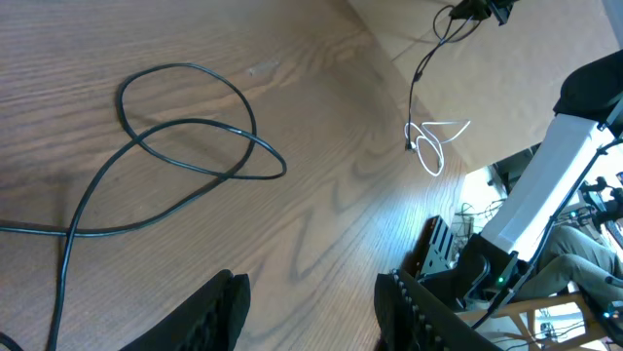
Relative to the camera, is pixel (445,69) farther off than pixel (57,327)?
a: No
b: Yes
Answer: b
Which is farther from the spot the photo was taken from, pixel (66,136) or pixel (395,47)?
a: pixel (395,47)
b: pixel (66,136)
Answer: a
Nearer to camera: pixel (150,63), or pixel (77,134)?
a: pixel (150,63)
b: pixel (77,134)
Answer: b
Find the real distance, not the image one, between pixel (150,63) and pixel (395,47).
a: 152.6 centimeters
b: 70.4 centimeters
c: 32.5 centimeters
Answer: b
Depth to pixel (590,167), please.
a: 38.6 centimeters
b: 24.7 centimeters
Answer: a
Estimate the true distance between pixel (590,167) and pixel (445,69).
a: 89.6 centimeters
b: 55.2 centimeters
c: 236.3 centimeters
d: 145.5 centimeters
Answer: b
